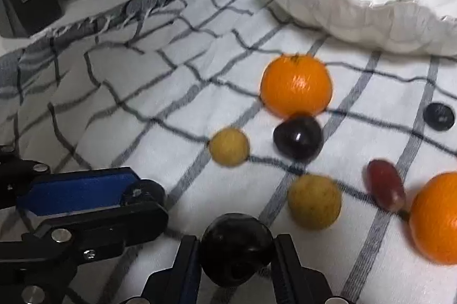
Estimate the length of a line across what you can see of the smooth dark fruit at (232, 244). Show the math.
True size ≈ 2.5 cm
Edge pixels: (214, 220), (253, 273)
Size in pixels = √((253 − 214)² + (273 − 220)²) = 66 px
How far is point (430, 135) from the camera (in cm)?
18.8
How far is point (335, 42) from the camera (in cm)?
27.8
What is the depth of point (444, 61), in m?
0.24
